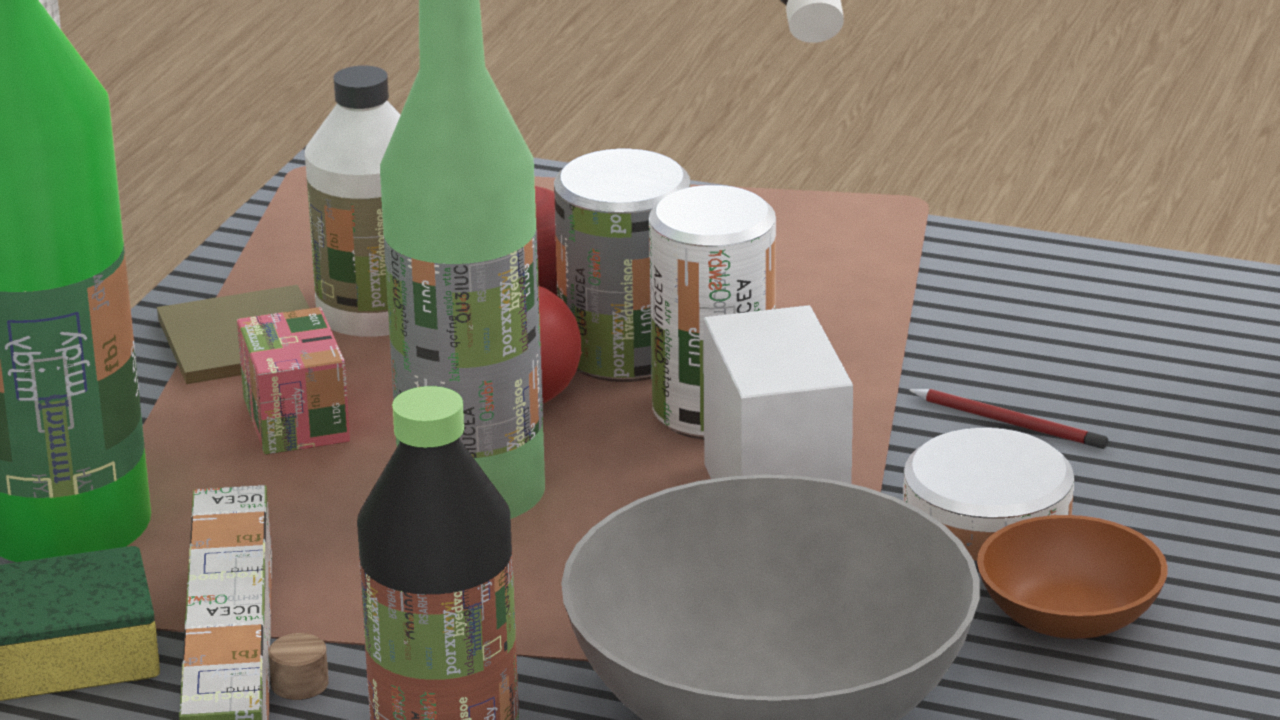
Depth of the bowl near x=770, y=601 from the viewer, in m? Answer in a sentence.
The depth of the bowl near x=770, y=601 is 1.58 meters.
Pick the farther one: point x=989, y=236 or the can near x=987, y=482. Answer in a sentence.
Seen from the camera, of point x=989, y=236 and the can near x=987, y=482 the further one is point x=989, y=236.
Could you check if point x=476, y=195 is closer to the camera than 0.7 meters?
no
